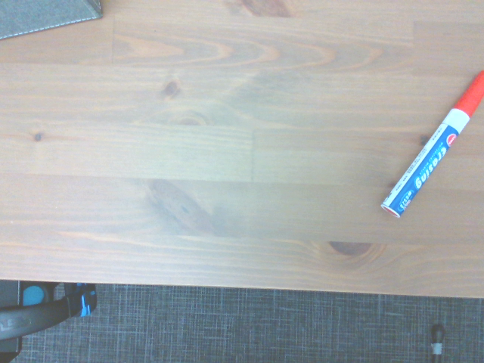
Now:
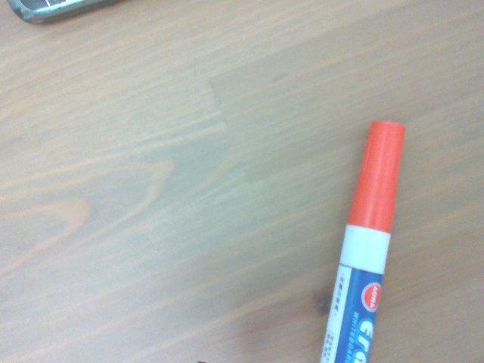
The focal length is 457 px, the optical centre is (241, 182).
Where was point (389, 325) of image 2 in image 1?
[448, 161]
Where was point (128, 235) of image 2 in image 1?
[348, 75]
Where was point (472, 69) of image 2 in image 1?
out of view
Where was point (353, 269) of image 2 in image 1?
[448, 125]
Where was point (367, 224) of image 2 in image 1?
[462, 110]
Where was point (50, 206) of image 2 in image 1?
[318, 48]
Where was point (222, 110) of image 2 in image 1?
[414, 37]
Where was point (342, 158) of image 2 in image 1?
[460, 82]
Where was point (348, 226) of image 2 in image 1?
[453, 108]
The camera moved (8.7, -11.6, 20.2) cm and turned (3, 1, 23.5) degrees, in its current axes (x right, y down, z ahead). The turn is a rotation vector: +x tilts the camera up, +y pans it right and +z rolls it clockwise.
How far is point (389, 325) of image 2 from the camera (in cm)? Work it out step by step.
In image 1: (448, 161)
Lens distortion: small
Corrected for the turn = (448, 161) rotated by (-3, -1, -23.5) degrees = (417, 106)
Parallax in y = 106 - 325 = -219 px
Pixels from centre = 106 - 182 = -76 px
Depth = (focal length × move down - pixels from centre × move ahead) / parallax = (457 × (-11.6) - (-76) × 20.2) / (-219) = (-5301.2 - (-1535.2)) / (-219) = -3766 / (-219) = 17.2 cm
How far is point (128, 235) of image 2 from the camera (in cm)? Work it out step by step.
In image 1: (348, 75)
Lens distortion: small
Corrected for the turn = (348, 75) rotated by (-3, -1, -23.5) degrees = (293, 68)
Parallax in y = 68 - 235 = -167 px
Pixels from centre = 68 - 182 = -114 px
Depth = (focal length × move down - pixels from centre × move ahead) / parallax = (457 × (-11.6) - (-114) × 20.2) / (-167) = (-5301.2 - (-2302.8)) / (-167) = -2998.4 / (-167) = 18.0 cm
